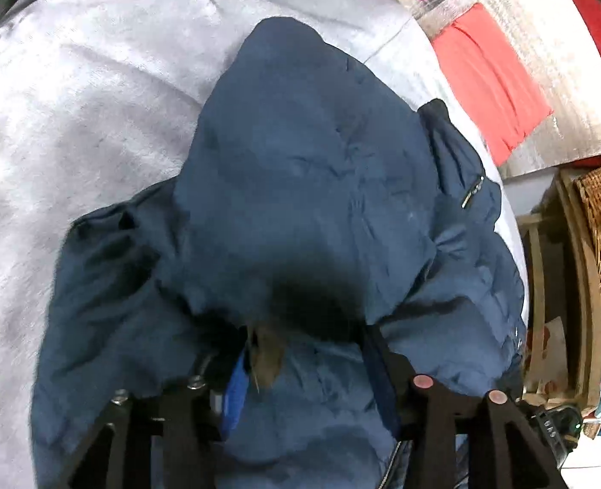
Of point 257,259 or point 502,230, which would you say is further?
point 502,230

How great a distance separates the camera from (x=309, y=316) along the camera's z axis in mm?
118

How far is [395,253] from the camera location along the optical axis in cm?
13.7

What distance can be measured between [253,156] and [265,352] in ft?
0.282

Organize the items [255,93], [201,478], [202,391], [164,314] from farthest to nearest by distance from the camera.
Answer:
[255,93] → [164,314] → [202,391] → [201,478]

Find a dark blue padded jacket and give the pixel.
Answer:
[316, 193]

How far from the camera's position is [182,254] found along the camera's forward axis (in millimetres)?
102

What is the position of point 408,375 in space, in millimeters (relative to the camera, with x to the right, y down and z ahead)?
(36, 43, 75)

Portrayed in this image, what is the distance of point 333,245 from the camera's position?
0.124m

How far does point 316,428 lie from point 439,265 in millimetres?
122

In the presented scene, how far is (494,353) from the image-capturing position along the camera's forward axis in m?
0.147

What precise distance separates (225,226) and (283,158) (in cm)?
4.1

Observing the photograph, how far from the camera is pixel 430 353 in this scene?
127mm

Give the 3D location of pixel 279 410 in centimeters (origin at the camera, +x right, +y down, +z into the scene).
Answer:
(-1.1, 7.9, 10.8)

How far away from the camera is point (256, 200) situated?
115 millimetres

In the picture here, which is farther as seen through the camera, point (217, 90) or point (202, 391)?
point (217, 90)

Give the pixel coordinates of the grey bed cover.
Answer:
[71,98]

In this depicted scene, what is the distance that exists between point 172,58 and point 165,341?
17.5cm

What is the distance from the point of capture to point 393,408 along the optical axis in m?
0.066
